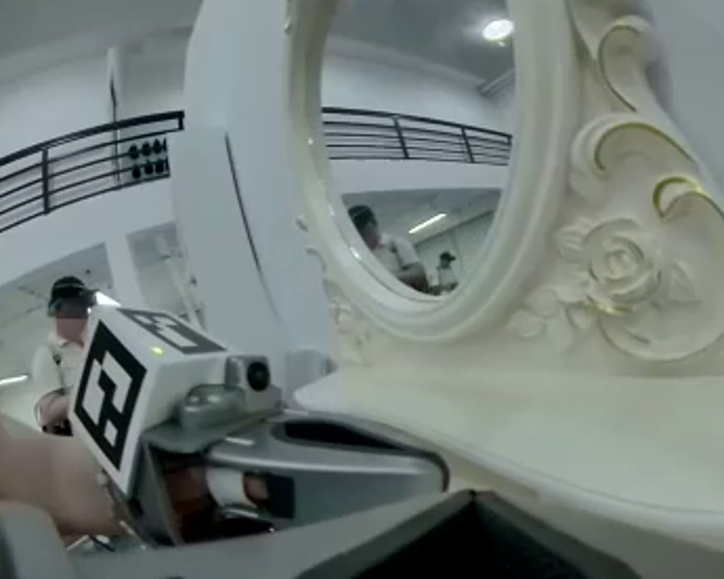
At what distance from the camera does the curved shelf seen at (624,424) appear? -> Roughly 140 mm.
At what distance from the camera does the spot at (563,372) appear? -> Roughly 245 mm.
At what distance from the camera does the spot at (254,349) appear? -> Roughly 1289 mm.
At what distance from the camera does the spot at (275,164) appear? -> Roughly 892 mm.
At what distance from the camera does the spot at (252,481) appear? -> Roughly 124 mm.
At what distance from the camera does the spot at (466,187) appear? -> Roughly 4070 mm.
